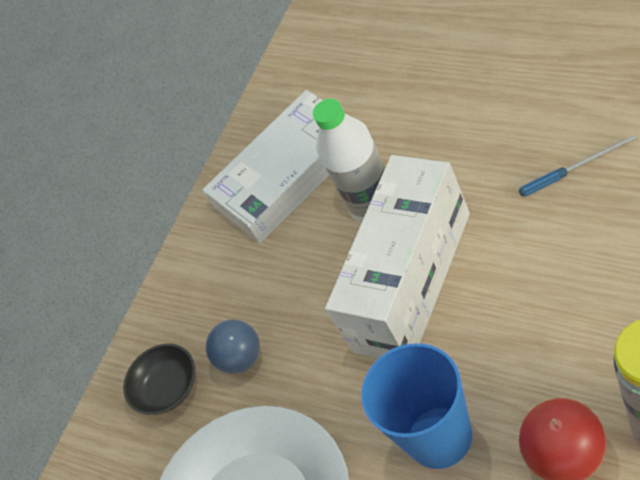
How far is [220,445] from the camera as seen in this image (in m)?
1.14

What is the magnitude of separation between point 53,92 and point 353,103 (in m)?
1.66

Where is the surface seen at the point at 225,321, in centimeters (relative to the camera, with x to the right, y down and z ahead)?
(-9.7, 8.4, 117.6)

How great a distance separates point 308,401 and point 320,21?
532 millimetres

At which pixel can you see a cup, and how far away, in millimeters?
[418,403], 1084 millimeters

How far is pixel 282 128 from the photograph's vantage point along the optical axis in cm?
131.9

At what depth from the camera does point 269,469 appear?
44.03 inches

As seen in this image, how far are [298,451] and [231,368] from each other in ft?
0.37

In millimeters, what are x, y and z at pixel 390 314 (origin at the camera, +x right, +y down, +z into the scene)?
(66, 70, 1070)

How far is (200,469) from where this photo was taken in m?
1.14

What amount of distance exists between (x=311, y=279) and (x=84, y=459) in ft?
1.00

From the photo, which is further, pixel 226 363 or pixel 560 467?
pixel 226 363

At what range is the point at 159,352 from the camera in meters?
1.23

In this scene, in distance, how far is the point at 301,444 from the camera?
1114mm

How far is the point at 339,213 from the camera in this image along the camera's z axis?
127.0 cm

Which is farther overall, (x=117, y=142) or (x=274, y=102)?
(x=117, y=142)

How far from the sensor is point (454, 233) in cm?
118.1

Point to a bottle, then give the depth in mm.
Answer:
(348, 156), 1154 mm
